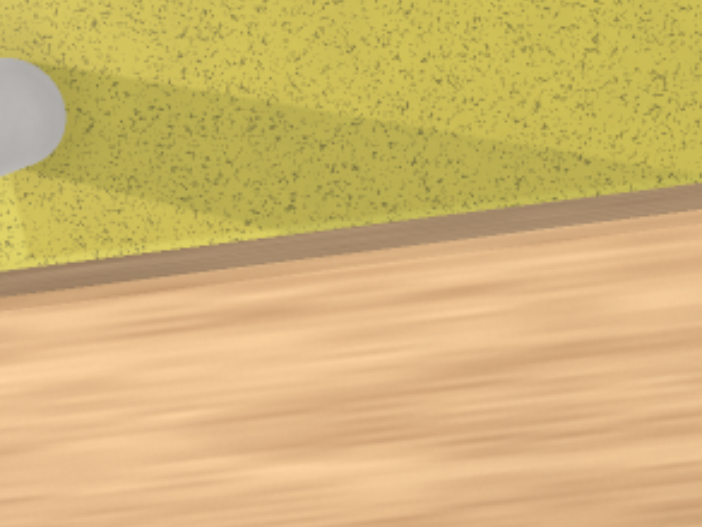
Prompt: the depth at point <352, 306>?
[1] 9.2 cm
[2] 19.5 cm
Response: 2

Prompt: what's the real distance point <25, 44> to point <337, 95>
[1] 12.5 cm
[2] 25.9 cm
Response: 2

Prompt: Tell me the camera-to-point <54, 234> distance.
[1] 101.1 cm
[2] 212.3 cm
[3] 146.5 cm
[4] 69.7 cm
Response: 1

